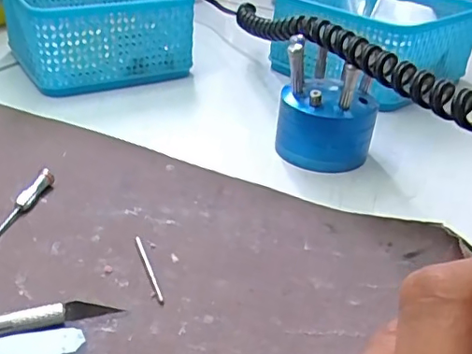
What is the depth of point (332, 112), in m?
0.308
